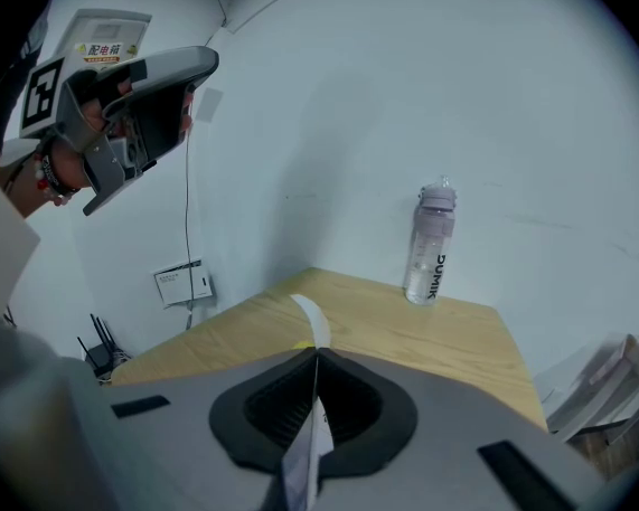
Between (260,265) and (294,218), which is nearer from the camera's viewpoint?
(294,218)

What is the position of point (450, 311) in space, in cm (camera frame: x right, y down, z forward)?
(32.6, 13.6, 34.7)

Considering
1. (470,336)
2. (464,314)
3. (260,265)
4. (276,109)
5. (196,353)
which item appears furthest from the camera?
(260,265)

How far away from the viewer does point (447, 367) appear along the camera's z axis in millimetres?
200

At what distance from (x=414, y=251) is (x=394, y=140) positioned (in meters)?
0.30

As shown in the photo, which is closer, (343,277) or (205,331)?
(205,331)

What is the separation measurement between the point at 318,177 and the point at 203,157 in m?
0.81

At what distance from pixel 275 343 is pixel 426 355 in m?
0.26

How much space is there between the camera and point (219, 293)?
40.27 inches

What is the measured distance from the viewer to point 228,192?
0.79 metres

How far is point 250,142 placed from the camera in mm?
639

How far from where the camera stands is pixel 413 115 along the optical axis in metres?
0.34

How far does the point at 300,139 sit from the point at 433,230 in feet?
1.66

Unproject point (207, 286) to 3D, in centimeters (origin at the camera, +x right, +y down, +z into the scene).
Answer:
(-66.0, 18.0, 88.2)

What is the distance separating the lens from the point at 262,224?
716 millimetres

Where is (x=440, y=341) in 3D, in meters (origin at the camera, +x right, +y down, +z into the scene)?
(0.229, 0.161, 0.258)

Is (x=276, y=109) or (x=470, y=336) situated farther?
(x=276, y=109)

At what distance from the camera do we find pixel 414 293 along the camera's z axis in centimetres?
39.0

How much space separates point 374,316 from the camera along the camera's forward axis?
1.136 ft

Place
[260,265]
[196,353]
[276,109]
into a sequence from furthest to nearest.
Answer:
[260,265] > [276,109] > [196,353]

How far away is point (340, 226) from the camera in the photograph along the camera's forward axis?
535 millimetres

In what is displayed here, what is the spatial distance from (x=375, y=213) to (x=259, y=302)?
39.7 centimetres

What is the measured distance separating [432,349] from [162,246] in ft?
3.90
